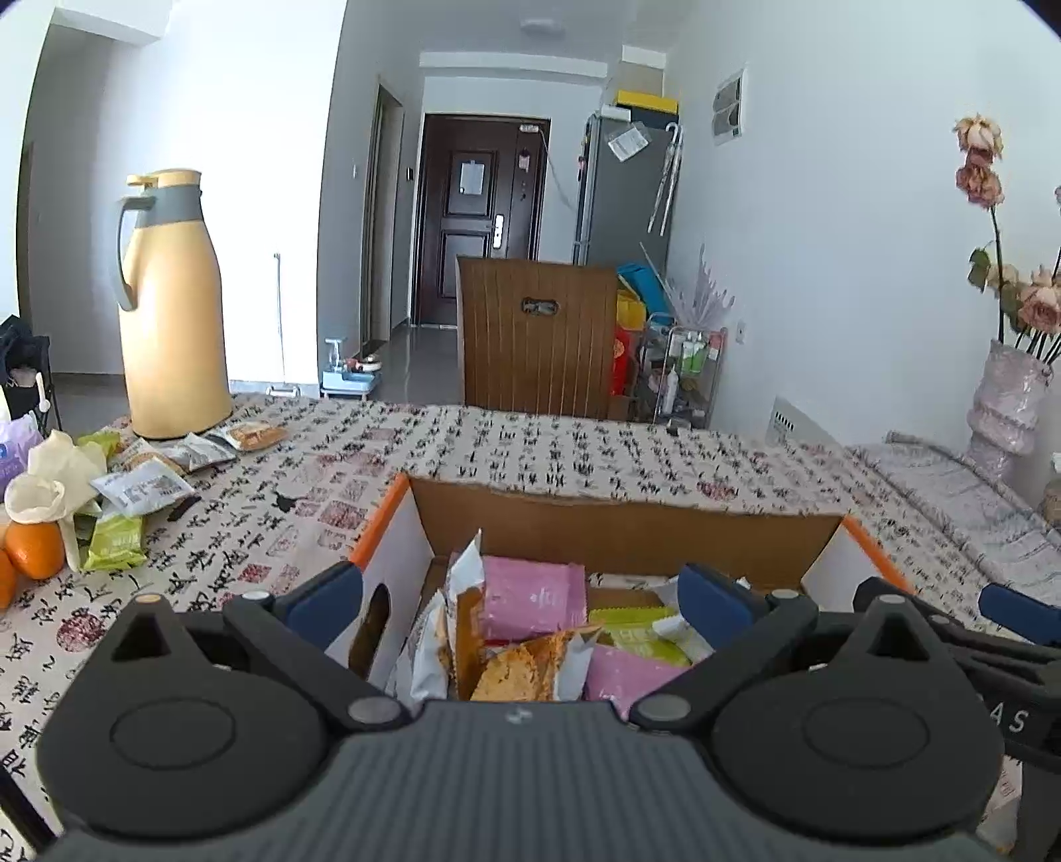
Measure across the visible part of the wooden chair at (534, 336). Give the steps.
Actual size ≈ 37.0 cm
Edge pixels: (457, 332), (614, 342)
Size in pixels = √((614 - 457)² + (342 - 332)²) = 157 px
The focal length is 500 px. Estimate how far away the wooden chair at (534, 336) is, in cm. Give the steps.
Distance from the camera = focal length · actual size / size in pixels = 500 · 37.0 / 157 = 117.8 cm
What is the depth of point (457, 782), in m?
0.046
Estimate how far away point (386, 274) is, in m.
3.588
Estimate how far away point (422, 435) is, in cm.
54.5
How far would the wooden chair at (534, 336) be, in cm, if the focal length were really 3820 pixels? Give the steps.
Distance from the camera = focal length · actual size / size in pixels = 3820 · 37.0 / 157 = 900.3 cm
